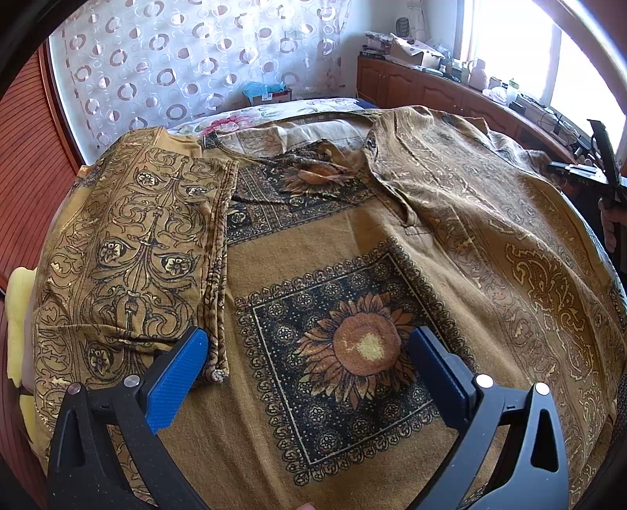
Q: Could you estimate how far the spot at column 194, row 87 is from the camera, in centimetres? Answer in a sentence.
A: The camera is separated from the spot at column 194, row 87 by 128.0 cm.
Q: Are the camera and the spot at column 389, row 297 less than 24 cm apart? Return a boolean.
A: True
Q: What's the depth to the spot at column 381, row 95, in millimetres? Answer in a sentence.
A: The spot at column 381, row 95 is at a depth of 1533 mm.
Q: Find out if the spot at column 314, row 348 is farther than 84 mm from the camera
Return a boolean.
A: True
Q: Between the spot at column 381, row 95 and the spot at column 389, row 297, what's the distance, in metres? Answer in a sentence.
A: The actual distance between the spot at column 381, row 95 and the spot at column 389, row 297 is close to 2.038 m.
